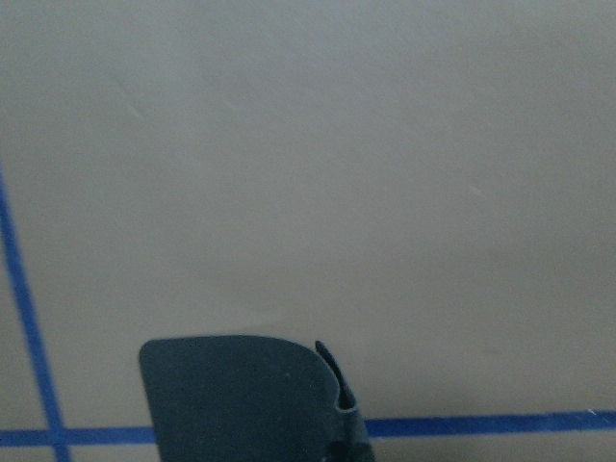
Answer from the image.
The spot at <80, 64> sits 8.1 in from the camera.
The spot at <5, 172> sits 8.7 in from the camera.
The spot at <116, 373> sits 9.2 in from the camera.
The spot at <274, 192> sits 8.1 in from the camera.
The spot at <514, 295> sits 8.0 in from the camera.
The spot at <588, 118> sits 7.3 in from the camera.
